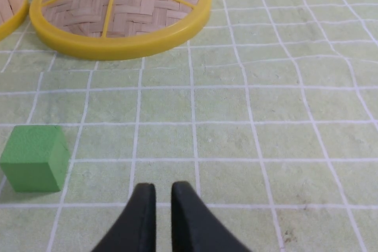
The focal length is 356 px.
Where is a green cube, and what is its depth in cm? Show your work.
Pixel: (34, 158)
Opposite edges: (0, 158), (70, 159)
Span in pixels = √((70 − 0)² + (159 − 158)²) = 70 px
Real span ≈ 5.0 cm
Depth = focal length × real span ÷ span in pixels = 356 × 5.0 ÷ 70 = 25.4 cm
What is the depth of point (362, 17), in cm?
38.7
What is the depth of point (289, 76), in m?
0.32
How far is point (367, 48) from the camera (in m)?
0.35
